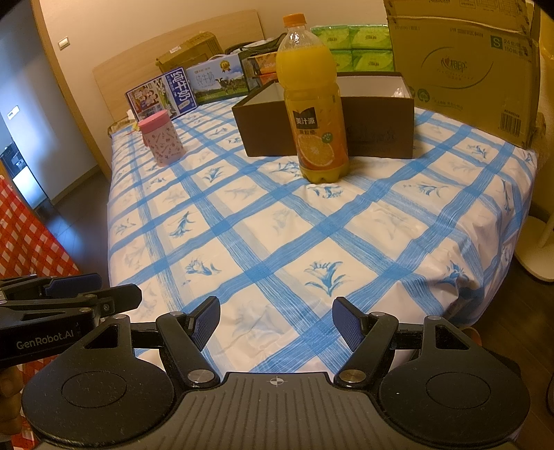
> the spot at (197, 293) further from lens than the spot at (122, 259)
no
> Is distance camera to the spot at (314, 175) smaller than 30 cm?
no
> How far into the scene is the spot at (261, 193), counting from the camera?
about 42.8 cm
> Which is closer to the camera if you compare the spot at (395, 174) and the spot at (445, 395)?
the spot at (445, 395)
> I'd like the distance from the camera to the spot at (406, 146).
about 39.6 cm
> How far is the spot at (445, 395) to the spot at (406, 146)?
about 44.8 cm
